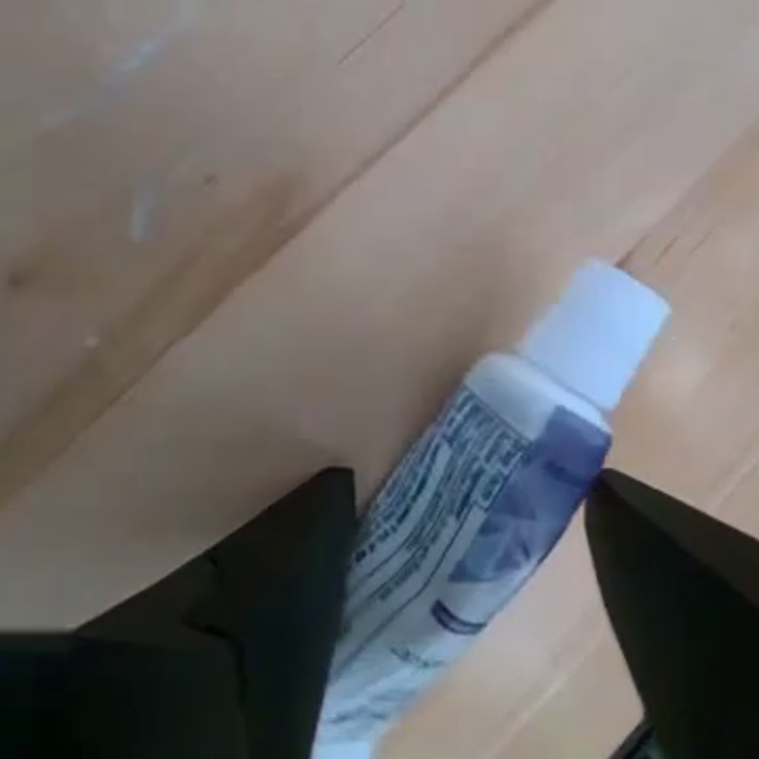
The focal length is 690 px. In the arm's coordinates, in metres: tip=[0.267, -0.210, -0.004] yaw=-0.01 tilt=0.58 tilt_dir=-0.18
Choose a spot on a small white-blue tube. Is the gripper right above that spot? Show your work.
Small white-blue tube: pixel (498, 496)
Spot straight below the gripper: (453, 490)
Error right in the picture ≈ -0.008 m (measured in the arm's xy plane; from this camera angle, the point appears right of the landing spot)
Error up in the picture ≈ 0.015 m
Picture right, in the arm's axes = (cos(yaw), sin(yaw)) = (cos(-0.01), sin(-0.01)) = (1.000, -0.010)
Picture up, in the arm's axes = (-sin(yaw), cos(yaw)) = (0.010, 1.000)
Move = error right · picture right + error up · picture up = -0.008 · (1.000, -0.010) + 0.015 · (0.010, 1.000) = (-0.008, 0.015) m
New position = tip + move = (0.267, -0.210) + (-0.008, 0.015) = (0.259, -0.195) m
Distance to move = √((-0.008)² + 0.015²) = 0.017 m
Lined up (within 0.02 m)? 0.017 < 0.02, so yes
